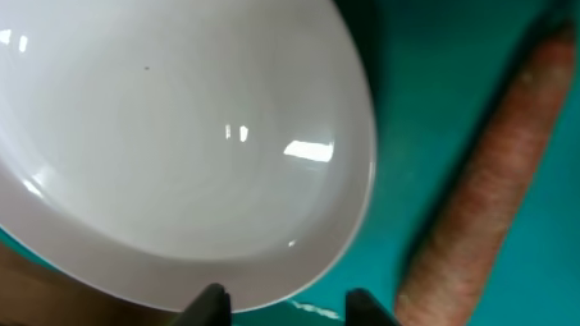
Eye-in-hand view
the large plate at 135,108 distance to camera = 16 centimetres
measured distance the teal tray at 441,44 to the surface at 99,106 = 13 centimetres
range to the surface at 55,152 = 18 centimetres
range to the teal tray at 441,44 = 13 centimetres
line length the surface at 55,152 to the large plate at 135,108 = 5 centimetres
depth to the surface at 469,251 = 14 centimetres
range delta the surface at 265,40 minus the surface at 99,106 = -3 centimetres
